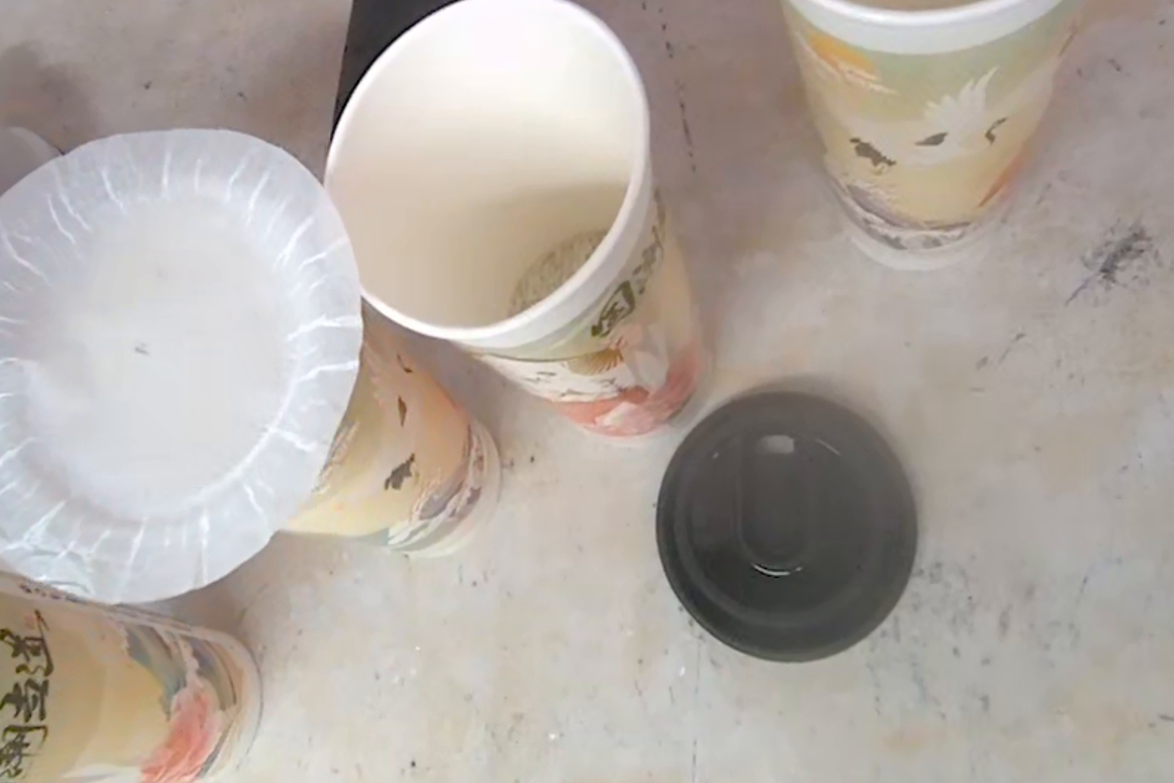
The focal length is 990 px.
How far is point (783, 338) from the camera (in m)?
0.385
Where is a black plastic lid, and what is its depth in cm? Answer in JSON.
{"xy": [783, 518], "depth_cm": 34.7}
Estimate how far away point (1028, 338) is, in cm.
35.2
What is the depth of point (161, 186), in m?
0.281
